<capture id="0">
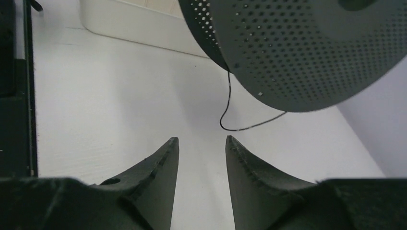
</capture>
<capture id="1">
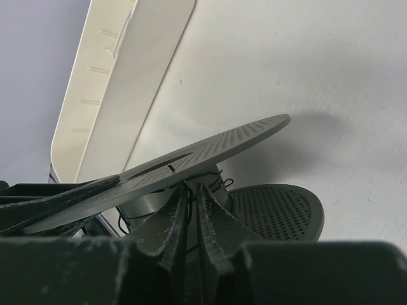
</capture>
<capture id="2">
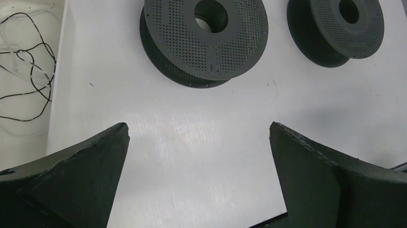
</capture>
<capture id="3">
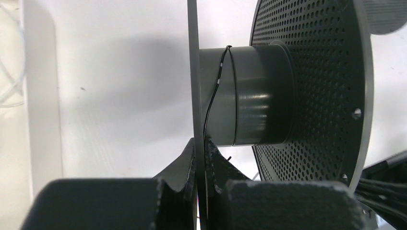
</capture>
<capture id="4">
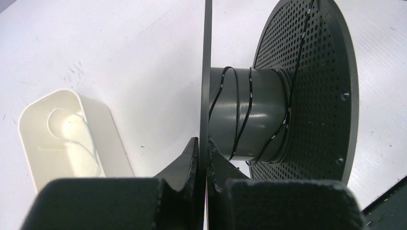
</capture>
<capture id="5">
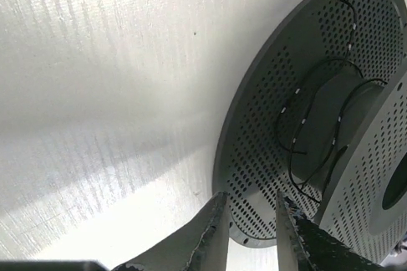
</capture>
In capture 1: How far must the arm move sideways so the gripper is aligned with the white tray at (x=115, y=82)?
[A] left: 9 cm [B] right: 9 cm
A
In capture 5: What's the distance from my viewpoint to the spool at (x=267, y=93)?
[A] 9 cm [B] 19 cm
B
